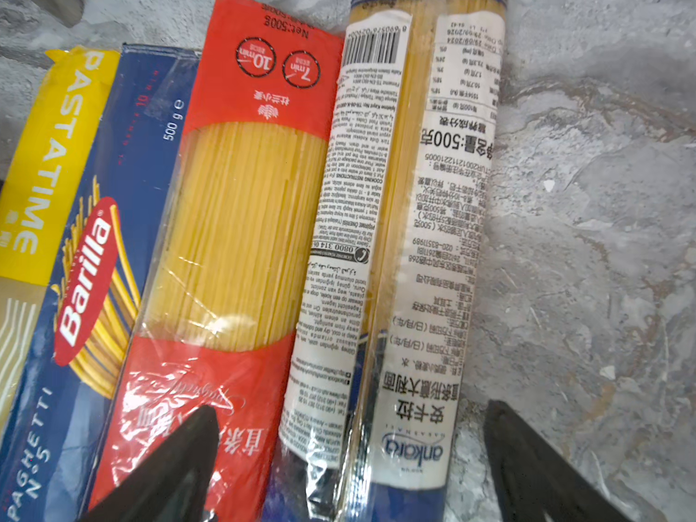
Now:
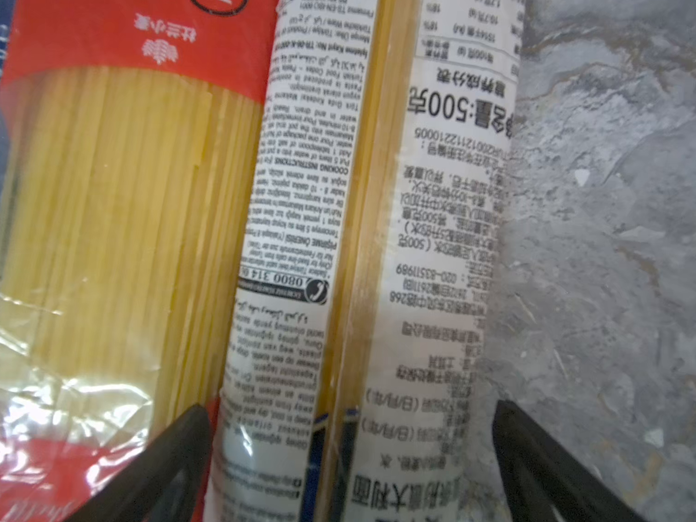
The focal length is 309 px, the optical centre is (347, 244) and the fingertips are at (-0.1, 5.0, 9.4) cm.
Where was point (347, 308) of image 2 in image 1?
[381, 266]
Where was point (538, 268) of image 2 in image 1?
[517, 249]
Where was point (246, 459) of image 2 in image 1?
[316, 359]
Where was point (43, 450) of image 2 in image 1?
[192, 349]
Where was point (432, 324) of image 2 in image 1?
[436, 277]
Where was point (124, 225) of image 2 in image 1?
[243, 216]
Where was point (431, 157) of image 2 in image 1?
[435, 171]
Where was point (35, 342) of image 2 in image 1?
[189, 285]
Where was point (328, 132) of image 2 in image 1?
[369, 157]
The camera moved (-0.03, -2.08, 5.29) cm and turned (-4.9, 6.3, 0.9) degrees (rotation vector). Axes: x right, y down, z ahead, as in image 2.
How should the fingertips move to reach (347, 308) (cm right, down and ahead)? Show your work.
In image 1: (381, 266)
Lens distortion: small
Corrected for the turn = (381, 266) rotated by (4.9, -6.3, -0.9) degrees = (347, 239)
Parallax in y = 239 - 308 = -69 px
Pixels from centre = 239 - 244 = -5 px
Depth = (focal length * move down - pixels from centre * move ahead) / parallax = (309 * (-2.08) - (-5) * 5.29) / (-69) = (-642.72 - (-26.45)) / (-69) = -616.27 / (-69) = 8.9 cm
Right of the camera ≈ 0.0 cm
Down from the camera ≈ 1.7 cm
Offset = (right, down, depth) - fingertips = (0.0, 1.7, 8.9) - (-0.1, 5.0, 9.4) = (0.1, -3.3, -0.5) cm
Between the fingers? no
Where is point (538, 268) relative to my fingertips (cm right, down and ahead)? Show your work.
In image 1: (517, 249)
Lens distortion: small
Corrected for the turn = (517, 249) rotated by (4.9, -6.3, -0.9) degrees = (475, 221)
Parallax in x = 475 - 538 = -63 px
Pixels from centre = 475 - 347 = 128 px
Depth = (focal length * move right - pixels from centre * move ahead) / parallax = (309 * (-0.03) - 128 * 5.29) / (-63) = (-9.27 - 677.12) / (-63) = -686.39 / (-63) = 10.9 cm
Right of the camera = (x - centre x) * depth / focal length = (538 - 347) * 10.9 / 309 = 6.7 cm
Down from the camera = (y - centre y) * depth / focal length = (268 - 244) * 10.9 / 309 = 0.8 cm
Offset = (right, down, depth) - fingertips = (6.7, 0.8, 10.9) - (-0.1, 5.0, 9.4) = (6.8, -4.2, 1.5) cm
Between the fingers? no
